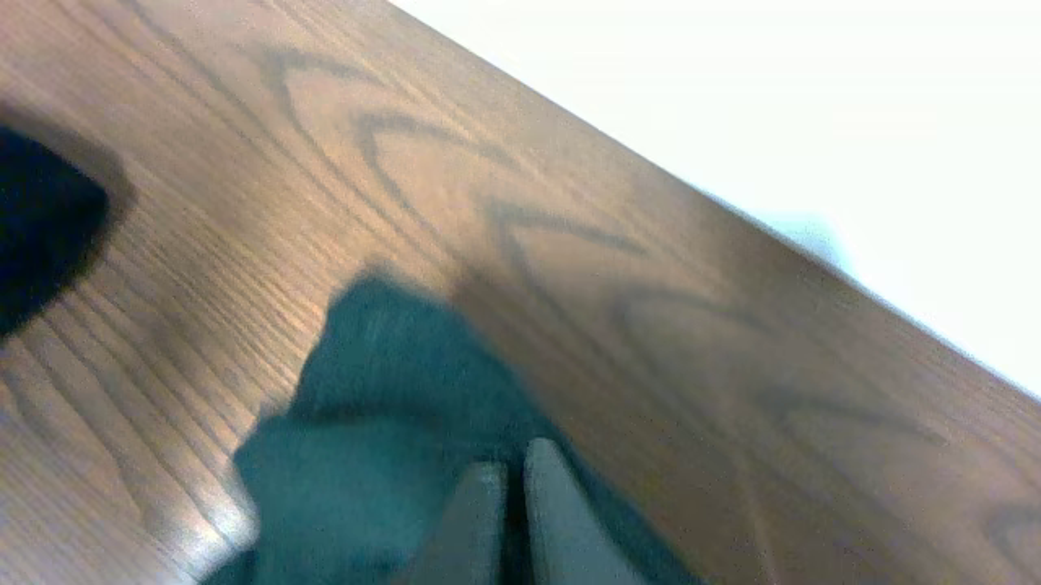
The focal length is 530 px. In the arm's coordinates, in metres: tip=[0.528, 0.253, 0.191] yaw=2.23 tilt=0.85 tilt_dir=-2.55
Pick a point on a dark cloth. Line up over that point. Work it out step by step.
Dark cloth: pixel (410, 407)
Where the gripper would land: (490, 510)
Error right in the picture ~ -0.046 m
Error up in the picture ~ 0.052 m
Picture right, in the arm's axes = (cos(yaw), sin(yaw)) = (cos(2.23), sin(2.23)) = (-0.612, 0.790)
Picture up, in the arm's axes = (-sin(yaw), cos(yaw)) = (-0.790, -0.612)
Move = error right * picture right + error up * picture up = -0.046 * (-0.612, 0.790) + 0.052 * (-0.790, -0.612) = (-0.013, -0.068) m
New position = tip + move = (0.528, 0.253) + (-0.013, -0.068) = (0.515, 0.185) m
Length of the move = sqrt((-0.013)**2 + (-0.068)**2) = 0.069 m
Lined up already (within 0.02 m)? 0.069 >= 0.02, so no
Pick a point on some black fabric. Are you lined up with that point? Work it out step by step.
Black fabric: pixel (52, 200)
Where the gripper would land: (490, 510)
Error right in the picture ~ -0.242 m
Error up in the picture ~ 0.152 m
Picture right, in the arm's axes = (cos(yaw), sin(yaw)) = (cos(2.23), sin(2.23)) = (-0.612, 0.790)
Picture up, in the arm's axes = (-sin(yaw), cos(yaw)) = (-0.790, -0.612)
Move = error right * picture right + error up * picture up = -0.242 * (-0.612, 0.790) + 0.152 * (-0.790, -0.612) = (0.028, -0.284) m
New position = tip + move = (0.528, 0.253) + (0.028, -0.284) = (0.556, -0.031) m
Length of the move = sqrt(0.028**2 + (-0.284)**2) = 0.285 m
Lined up (within 0.02 m)? 0.285 >= 0.02, so no
